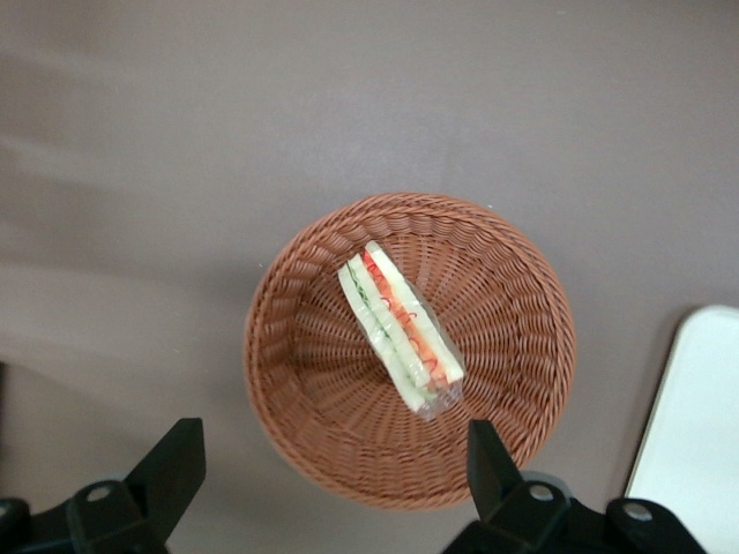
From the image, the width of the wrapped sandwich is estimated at 54 millimetres.
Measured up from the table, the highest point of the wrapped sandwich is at 129 millimetres.
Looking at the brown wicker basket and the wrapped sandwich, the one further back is the brown wicker basket.
